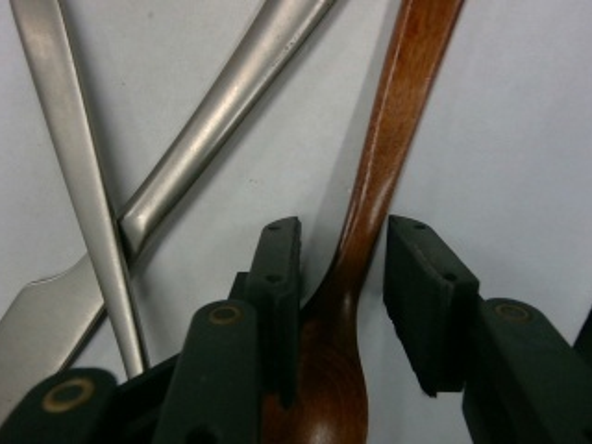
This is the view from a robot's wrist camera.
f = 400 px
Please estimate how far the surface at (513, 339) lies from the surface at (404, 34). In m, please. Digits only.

0.078

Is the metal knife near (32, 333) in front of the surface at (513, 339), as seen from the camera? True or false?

false

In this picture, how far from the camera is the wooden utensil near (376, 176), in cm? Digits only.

10.5

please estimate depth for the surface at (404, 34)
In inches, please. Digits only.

4.0

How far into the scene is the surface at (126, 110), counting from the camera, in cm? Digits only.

10.6

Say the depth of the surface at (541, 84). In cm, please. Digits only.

10.5

